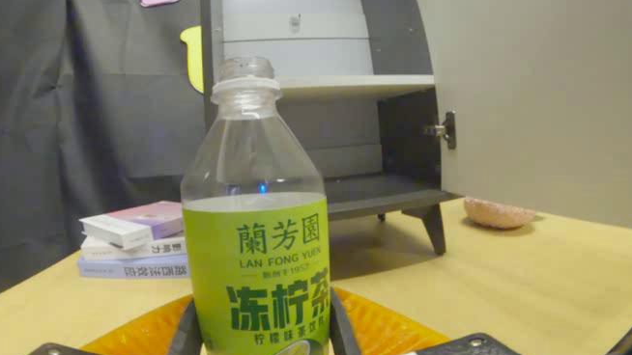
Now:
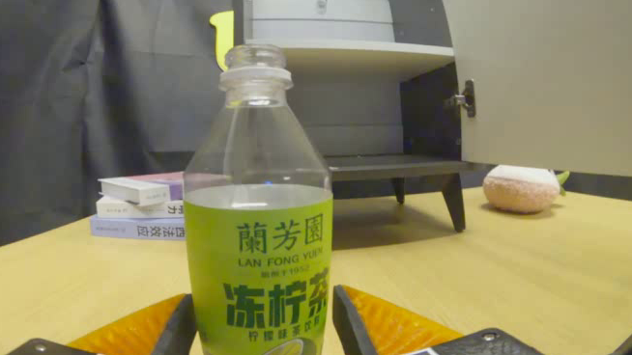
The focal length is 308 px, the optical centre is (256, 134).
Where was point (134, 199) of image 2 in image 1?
[118, 242]
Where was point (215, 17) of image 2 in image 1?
[185, 33]
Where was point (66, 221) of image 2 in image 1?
[53, 257]
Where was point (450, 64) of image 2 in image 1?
[430, 89]
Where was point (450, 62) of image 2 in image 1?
[430, 87]
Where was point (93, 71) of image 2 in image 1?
[64, 96]
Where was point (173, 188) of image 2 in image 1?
[155, 228]
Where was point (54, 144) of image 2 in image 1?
[32, 174]
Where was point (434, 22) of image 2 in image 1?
[413, 40]
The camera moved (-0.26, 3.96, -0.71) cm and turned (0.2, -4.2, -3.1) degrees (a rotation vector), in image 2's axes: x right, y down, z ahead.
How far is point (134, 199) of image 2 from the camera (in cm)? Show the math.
In image 1: (118, 242)
Lens distortion: too large to triangulate
Estimated depth ≈ 27.0 cm
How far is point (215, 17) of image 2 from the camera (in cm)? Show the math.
In image 1: (185, 33)
Lens distortion: too large to triangulate
Estimated depth ≈ 56.8 cm
